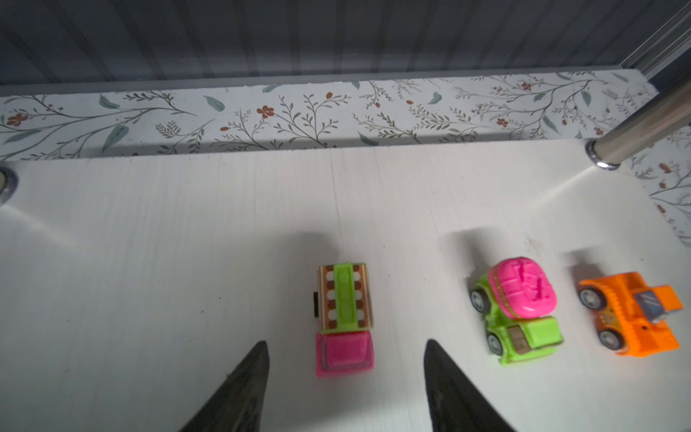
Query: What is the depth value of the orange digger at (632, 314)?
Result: roughly 140 millimetres
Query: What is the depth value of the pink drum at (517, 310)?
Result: roughly 124 millimetres
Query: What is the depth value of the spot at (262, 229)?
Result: roughly 156 millimetres
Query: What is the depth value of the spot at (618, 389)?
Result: roughly 142 millimetres
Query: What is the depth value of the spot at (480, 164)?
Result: roughly 198 millimetres
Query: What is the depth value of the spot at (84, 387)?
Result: roughly 115 millimetres
